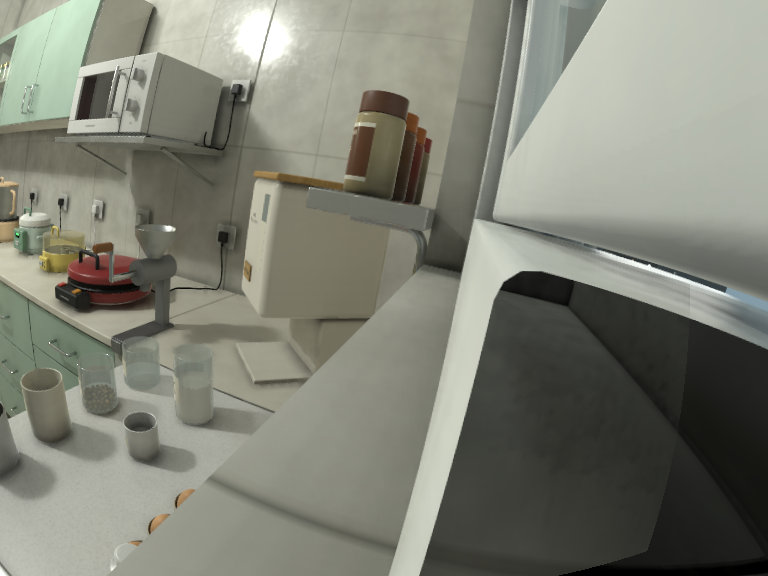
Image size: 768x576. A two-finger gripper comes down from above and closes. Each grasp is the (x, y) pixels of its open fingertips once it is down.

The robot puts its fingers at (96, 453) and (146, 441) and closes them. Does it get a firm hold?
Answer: No

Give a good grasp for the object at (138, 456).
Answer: [[116, 447], [170, 441]]

